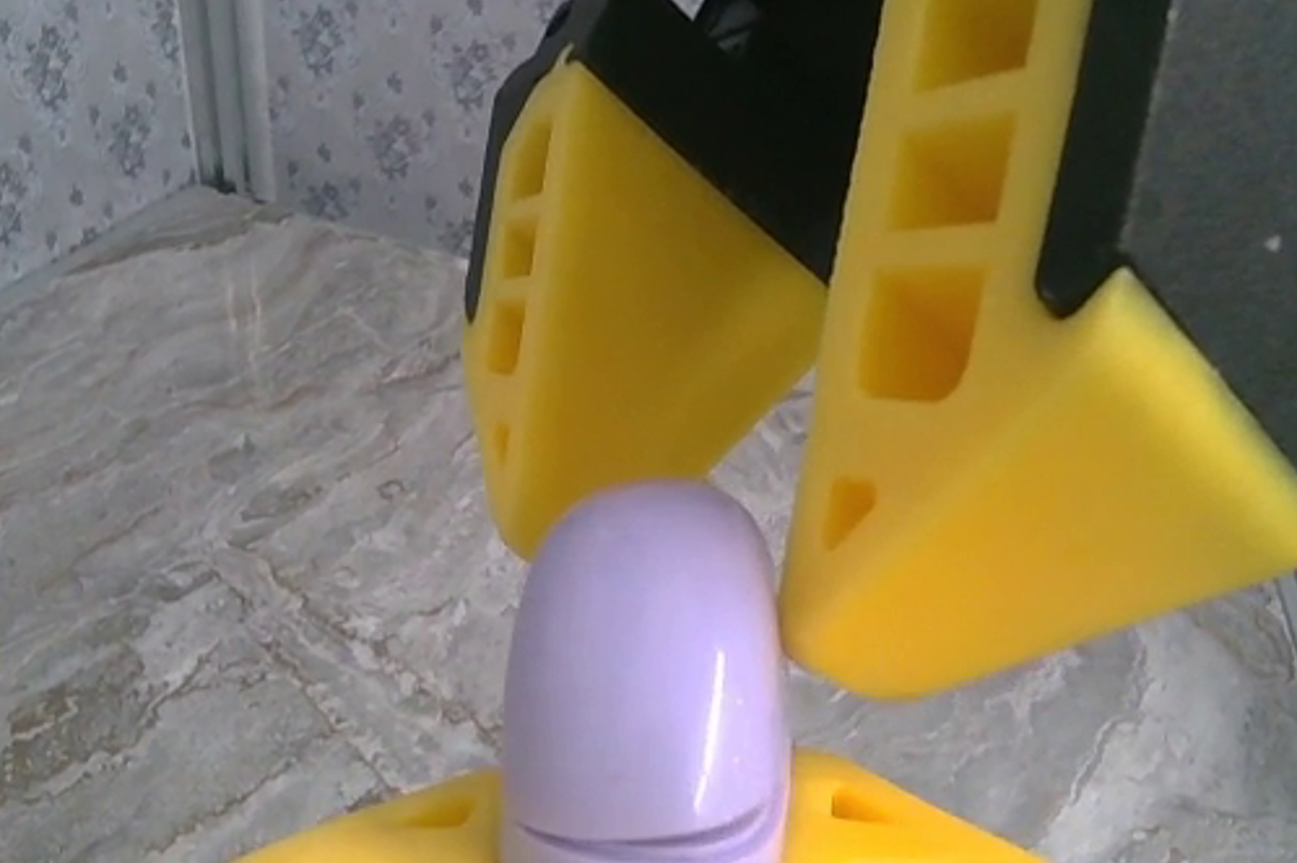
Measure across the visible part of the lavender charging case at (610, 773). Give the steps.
True span ≈ 1.9 cm
Edge pixels: (502, 773), (788, 773)
Apparent span = 788 - 502 = 286 px
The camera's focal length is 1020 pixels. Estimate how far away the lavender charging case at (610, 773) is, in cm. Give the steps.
Depth = focal length · true span / apparent span = 1020 · 1.9 / 286 = 6.8 cm
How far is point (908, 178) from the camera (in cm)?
7.8
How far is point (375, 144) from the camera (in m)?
0.753
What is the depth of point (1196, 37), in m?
0.061
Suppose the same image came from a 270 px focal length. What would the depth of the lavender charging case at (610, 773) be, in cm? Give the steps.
Depth = focal length · true span / apparent span = 270 · 1.9 / 286 = 1.8 cm
